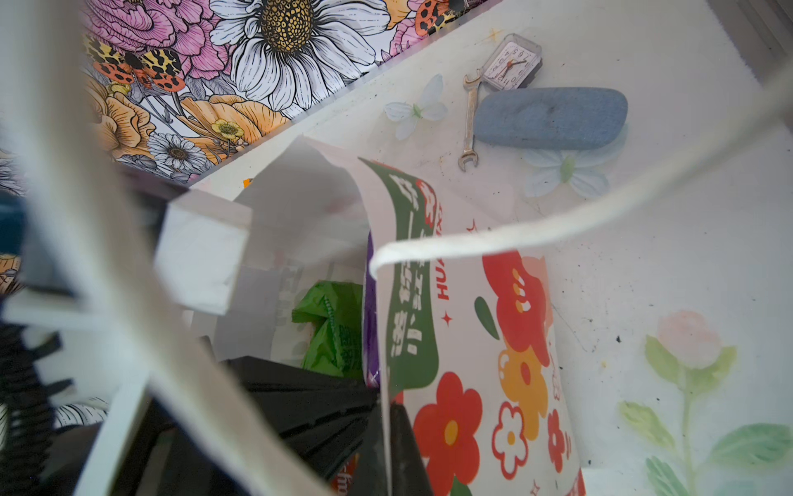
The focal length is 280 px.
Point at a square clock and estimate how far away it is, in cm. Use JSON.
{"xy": [510, 69], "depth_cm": 36.4}
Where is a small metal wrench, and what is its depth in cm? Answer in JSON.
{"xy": [472, 85], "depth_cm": 41.0}
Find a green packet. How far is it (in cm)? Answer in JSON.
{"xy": [328, 307], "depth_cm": 21.7}
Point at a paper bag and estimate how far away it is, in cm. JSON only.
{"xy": [469, 369], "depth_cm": 13.5}
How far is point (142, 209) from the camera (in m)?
0.068
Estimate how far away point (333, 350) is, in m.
0.212
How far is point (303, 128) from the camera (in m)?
0.577
